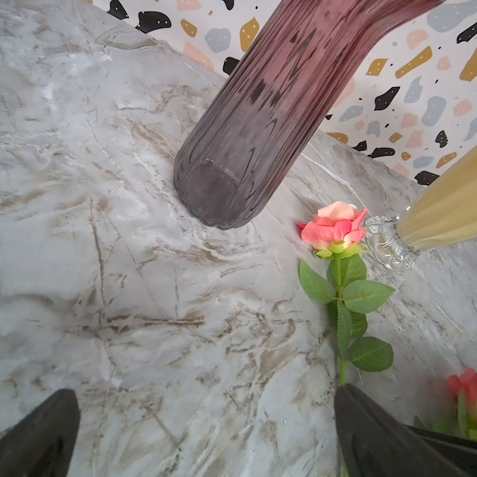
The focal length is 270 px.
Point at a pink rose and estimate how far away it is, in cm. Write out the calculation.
Location: (335, 225)
Edges: (327, 206), (341, 241)
Size in pixels = √((341 - 327)² + (241 - 206)²) = 38 px
Physical size ≈ 4.2 cm
Distance = focal length · physical size / size in pixels = 270 · 4.2 / 38 = 29.8 cm
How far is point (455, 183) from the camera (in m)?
0.31
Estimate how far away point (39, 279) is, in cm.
18.9
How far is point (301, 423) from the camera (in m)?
0.23
